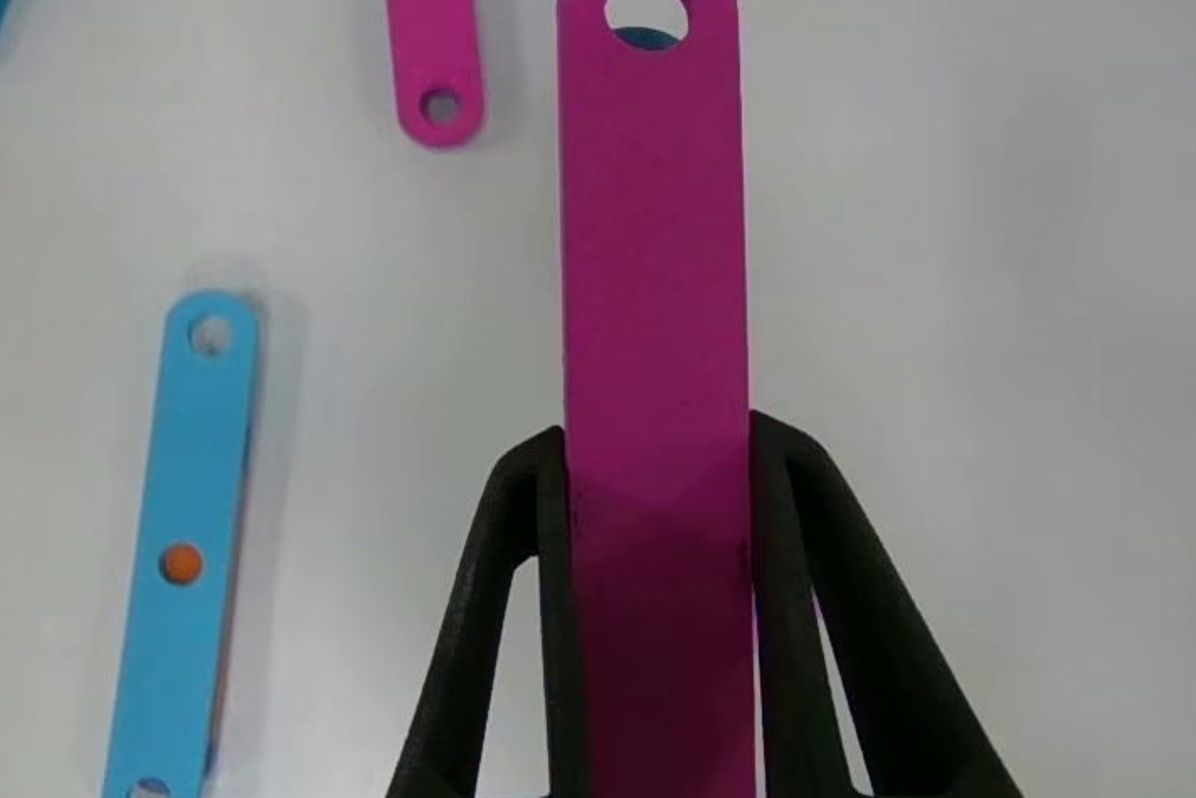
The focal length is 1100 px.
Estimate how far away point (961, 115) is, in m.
0.270
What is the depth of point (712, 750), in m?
0.125
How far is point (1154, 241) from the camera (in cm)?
27.2
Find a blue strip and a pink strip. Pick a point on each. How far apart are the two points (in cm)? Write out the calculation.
Blue strip: pixel (180, 564), depth ≈ 24.0 cm
Pink strip: pixel (653, 228), depth ≈ 12.6 cm
Difference across the image ≈ 10.5 cm
Depth difference = 24.0 − 12.6 = 11.4 cm
Straight-line distance = √(difference across the image² + depth difference²) = √(10.5² + 11.4²) = 15.5 cm
